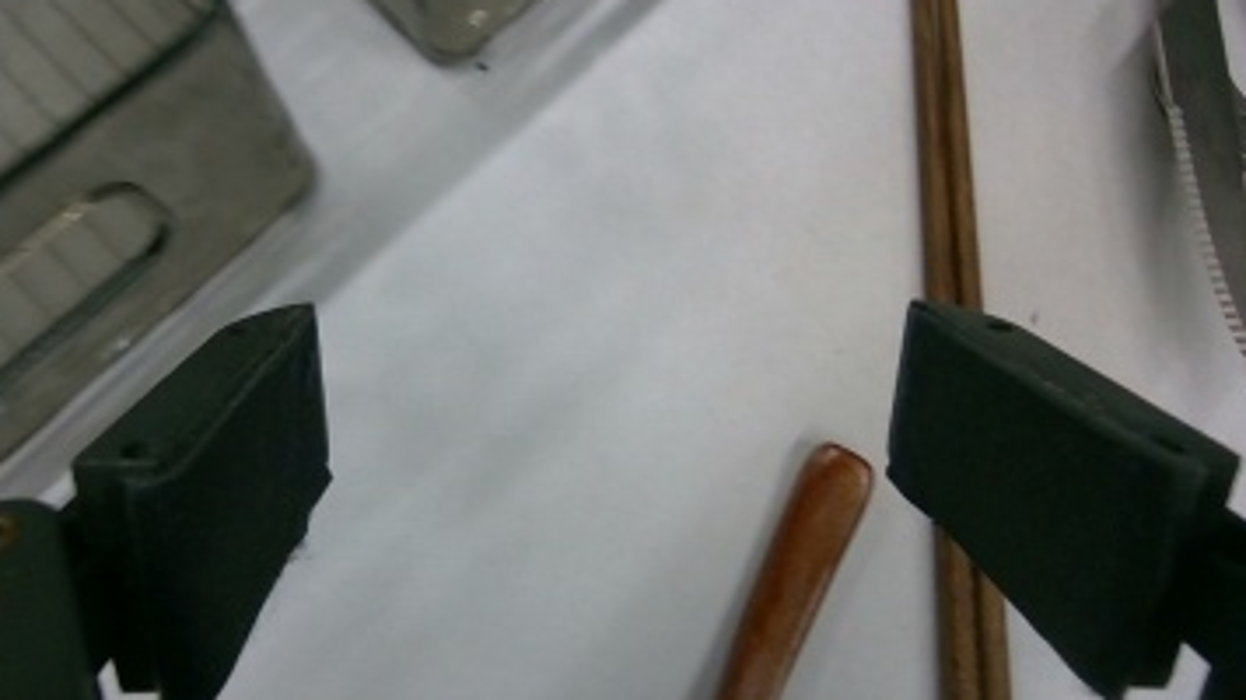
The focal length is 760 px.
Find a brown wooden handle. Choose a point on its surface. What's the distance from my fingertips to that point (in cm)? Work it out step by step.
Where the fingertips would meet: at (613, 341), depth ≈ 11.4 cm
Brown wooden handle: at (831, 495), depth ≈ 17.6 cm
Forward = object depth - fingertip depth = 17.6 - 11.4 = 6.2 cm
Right of the fingertips ≈ 5.6 cm
Down from the fingertips ≈ 4.0 cm
Distance = √(forward² + right² + down²) = √(6.2² + 5.6² + 4.0²) = 9.3 cm
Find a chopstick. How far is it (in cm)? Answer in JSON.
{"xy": [967, 603], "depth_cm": 17.7}
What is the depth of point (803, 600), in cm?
17.2
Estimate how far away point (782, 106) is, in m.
0.204
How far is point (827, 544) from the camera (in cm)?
17.5
